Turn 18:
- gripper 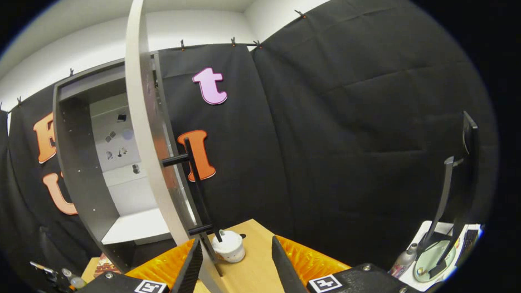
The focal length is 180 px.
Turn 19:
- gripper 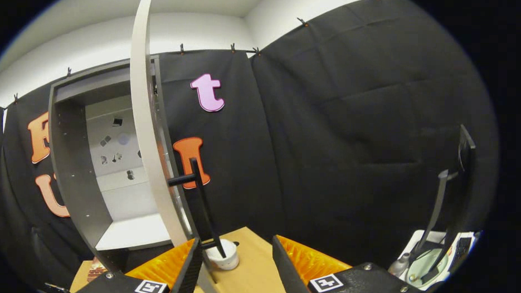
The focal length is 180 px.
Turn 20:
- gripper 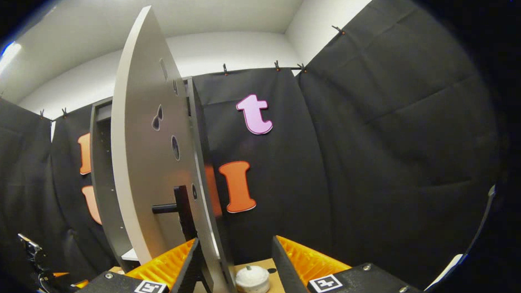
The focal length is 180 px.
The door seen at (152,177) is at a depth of 6.2 inches.
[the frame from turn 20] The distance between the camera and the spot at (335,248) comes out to 32.4 inches.
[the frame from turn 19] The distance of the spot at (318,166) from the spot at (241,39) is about 43.7 inches.
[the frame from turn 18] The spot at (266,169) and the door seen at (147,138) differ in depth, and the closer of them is the door seen at (147,138).
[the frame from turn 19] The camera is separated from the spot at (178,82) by 32.0 inches.
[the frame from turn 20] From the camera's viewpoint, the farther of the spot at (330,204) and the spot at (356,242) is the spot at (330,204).
